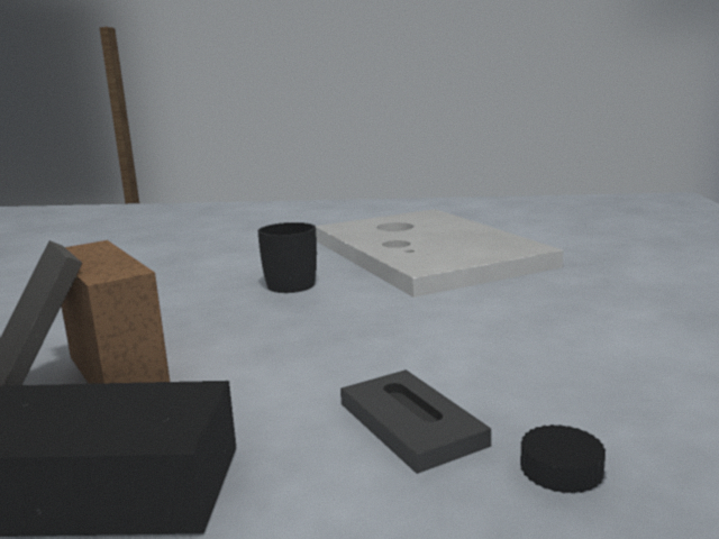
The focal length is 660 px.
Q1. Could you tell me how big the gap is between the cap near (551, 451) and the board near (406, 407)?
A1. 1.5 centimetres

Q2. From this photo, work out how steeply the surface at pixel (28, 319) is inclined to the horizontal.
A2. 57°

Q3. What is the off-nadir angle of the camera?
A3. 73°

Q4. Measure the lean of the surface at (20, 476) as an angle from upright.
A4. 0°

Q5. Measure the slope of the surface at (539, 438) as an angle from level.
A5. 0°

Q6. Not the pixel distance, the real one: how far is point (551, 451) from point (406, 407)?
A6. 8.0 centimetres

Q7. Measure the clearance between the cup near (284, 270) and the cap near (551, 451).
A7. 26.5 centimetres

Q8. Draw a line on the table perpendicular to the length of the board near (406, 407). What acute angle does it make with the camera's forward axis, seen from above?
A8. 62°

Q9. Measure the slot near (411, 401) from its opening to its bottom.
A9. 0.5 centimetres

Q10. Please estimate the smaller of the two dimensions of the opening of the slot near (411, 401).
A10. 1.1 centimetres

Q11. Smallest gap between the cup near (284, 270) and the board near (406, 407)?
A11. 18.1 centimetres

